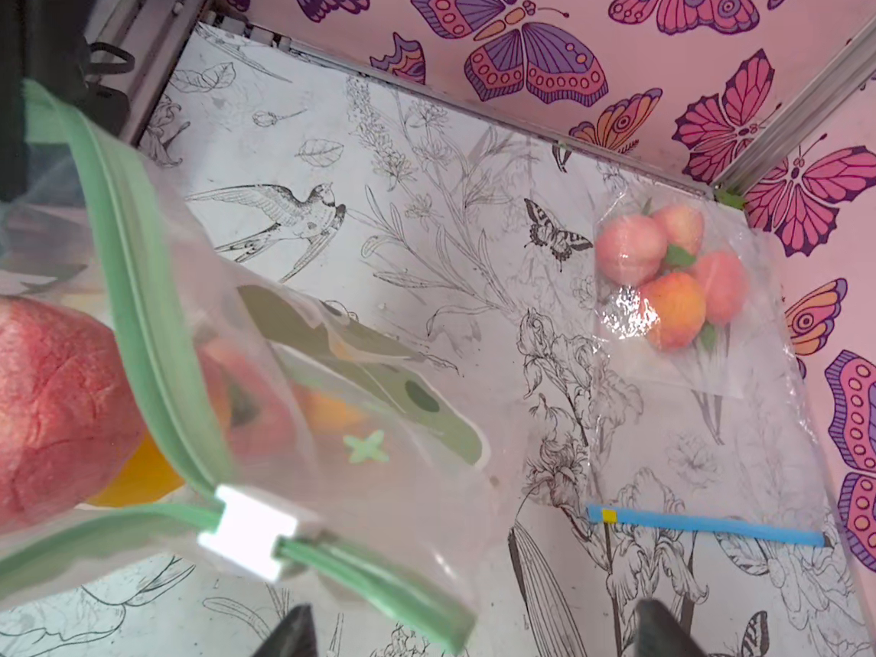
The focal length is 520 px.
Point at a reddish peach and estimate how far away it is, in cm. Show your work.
Location: (670, 297)
Opposite edges: (647, 313), (705, 306)
Apparent size = √((705 − 647)² + (313 − 306)²) = 58 px
Real size ≈ 5.6 cm
Depth = focal length × real size ÷ apparent size = 520 × 5.6 ÷ 58 = 50.2 cm
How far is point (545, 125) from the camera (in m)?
0.72
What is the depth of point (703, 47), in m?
0.62
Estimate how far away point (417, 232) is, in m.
0.50
